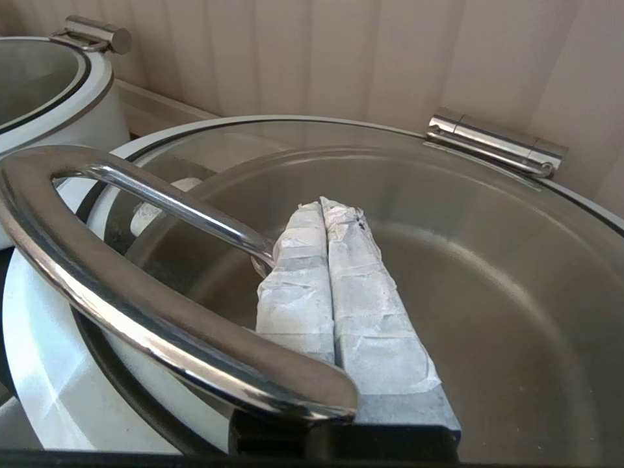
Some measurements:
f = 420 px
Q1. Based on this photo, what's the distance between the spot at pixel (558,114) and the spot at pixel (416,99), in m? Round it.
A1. 0.13 m

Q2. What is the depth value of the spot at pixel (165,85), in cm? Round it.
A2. 63 cm

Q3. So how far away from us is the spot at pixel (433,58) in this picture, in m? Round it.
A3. 0.40 m

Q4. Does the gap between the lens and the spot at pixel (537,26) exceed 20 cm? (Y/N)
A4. Y

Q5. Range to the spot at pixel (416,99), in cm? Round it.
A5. 43 cm

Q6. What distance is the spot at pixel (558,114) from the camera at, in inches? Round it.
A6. 14 in

